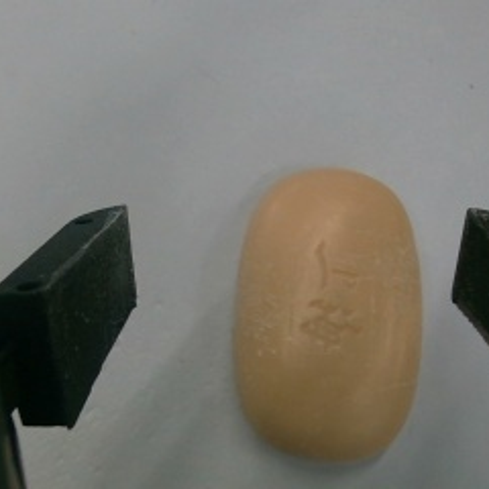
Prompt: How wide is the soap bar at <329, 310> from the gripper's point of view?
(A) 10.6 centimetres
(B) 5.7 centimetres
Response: (B) 5.7 centimetres

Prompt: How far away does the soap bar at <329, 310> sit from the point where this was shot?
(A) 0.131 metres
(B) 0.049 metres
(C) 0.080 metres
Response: (A) 0.131 metres

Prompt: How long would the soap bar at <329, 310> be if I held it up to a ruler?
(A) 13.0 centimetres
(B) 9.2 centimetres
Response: (B) 9.2 centimetres

